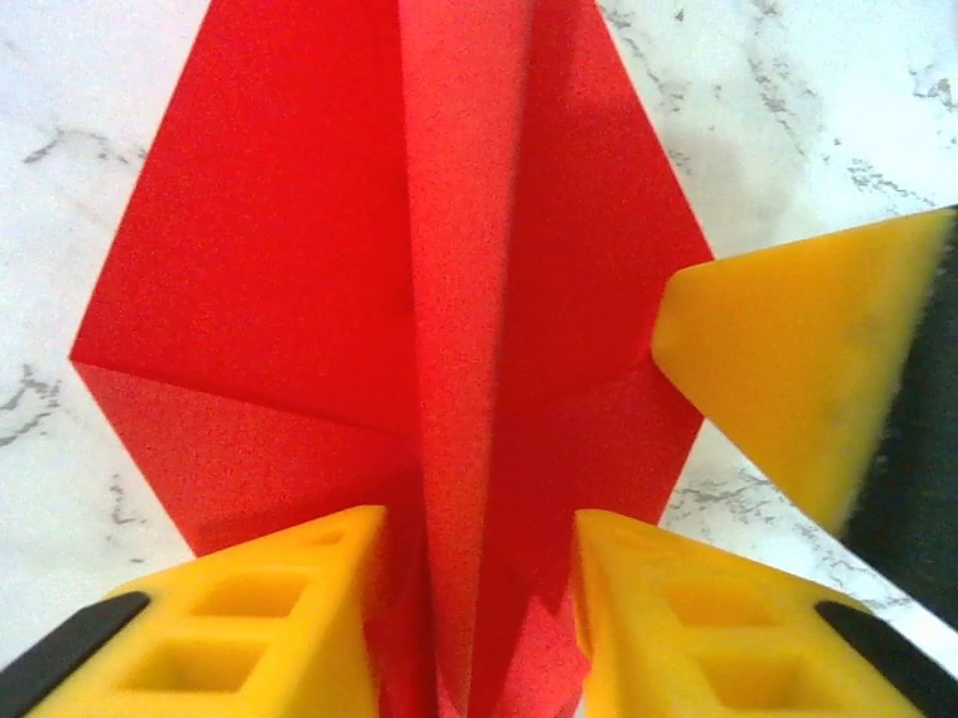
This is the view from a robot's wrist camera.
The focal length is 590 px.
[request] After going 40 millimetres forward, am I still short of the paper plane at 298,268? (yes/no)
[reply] no
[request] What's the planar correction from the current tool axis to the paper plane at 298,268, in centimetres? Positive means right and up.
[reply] -2.9, 4.0
